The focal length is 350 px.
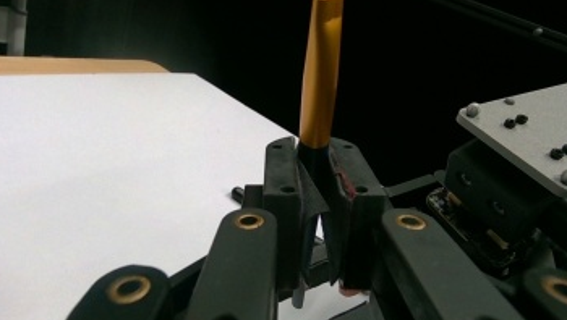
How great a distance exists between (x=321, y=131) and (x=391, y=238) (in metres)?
0.036

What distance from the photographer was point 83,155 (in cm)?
30.4

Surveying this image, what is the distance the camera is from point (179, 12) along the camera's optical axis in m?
1.417

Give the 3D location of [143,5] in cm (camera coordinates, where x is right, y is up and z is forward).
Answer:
(-54.5, 60.2, 133.1)

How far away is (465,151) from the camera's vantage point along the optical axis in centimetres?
16.3

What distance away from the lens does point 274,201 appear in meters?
0.077

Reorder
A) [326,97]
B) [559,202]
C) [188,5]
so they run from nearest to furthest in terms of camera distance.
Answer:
[326,97] < [559,202] < [188,5]

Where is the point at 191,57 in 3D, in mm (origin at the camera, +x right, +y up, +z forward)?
(-397, 446, 1500)

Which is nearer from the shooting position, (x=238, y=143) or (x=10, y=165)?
(x=10, y=165)

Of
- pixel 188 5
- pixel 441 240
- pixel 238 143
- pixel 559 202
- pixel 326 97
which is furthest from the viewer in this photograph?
pixel 188 5

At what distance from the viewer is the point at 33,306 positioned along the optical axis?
0.183m

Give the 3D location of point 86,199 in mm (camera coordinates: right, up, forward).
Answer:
(-149, -30, 262)

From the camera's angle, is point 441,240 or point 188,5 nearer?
point 441,240

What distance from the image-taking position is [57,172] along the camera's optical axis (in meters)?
0.274

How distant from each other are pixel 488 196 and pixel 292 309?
0.513ft

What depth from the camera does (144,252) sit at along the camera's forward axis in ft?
0.795

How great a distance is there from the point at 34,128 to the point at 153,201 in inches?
5.23

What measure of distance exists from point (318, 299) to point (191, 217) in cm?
12.1

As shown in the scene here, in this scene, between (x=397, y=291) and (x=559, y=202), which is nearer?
(x=397, y=291)

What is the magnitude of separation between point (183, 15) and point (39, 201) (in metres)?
1.383

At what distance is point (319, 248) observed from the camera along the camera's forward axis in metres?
0.169

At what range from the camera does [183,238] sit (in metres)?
0.269
